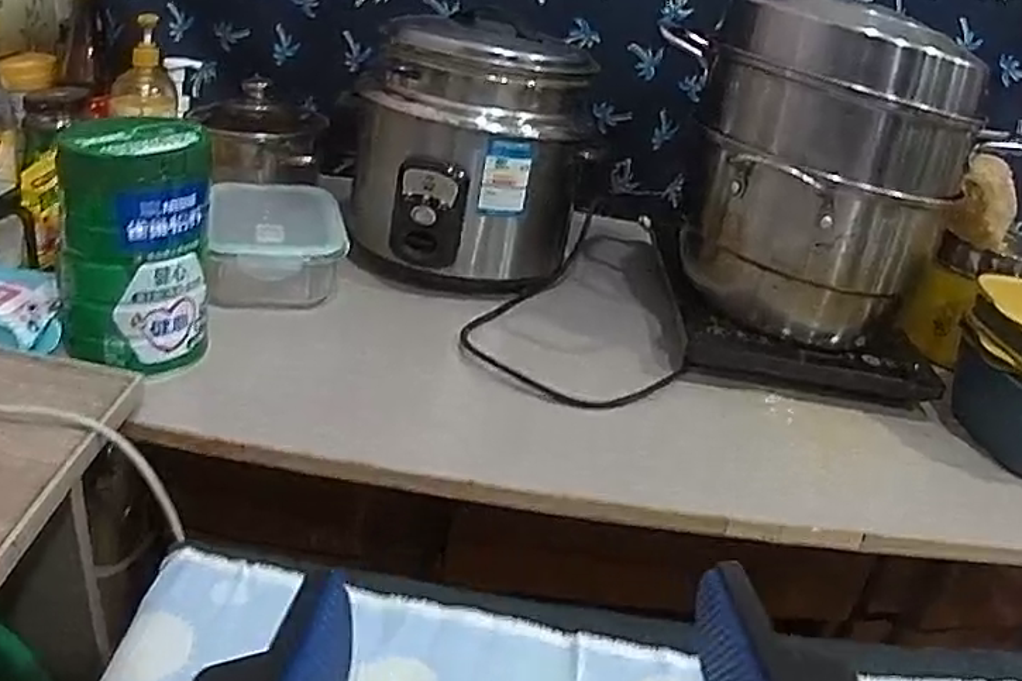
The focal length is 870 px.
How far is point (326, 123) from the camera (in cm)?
103.8
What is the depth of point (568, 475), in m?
0.635
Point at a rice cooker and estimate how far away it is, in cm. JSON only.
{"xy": [470, 162], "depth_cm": 81.5}
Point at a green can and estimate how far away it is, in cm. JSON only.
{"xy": [134, 240], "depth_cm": 59.1}
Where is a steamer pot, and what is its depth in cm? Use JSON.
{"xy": [843, 191], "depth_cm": 72.8}
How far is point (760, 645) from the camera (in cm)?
9.7
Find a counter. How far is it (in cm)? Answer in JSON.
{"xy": [660, 416], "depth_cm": 73.6}
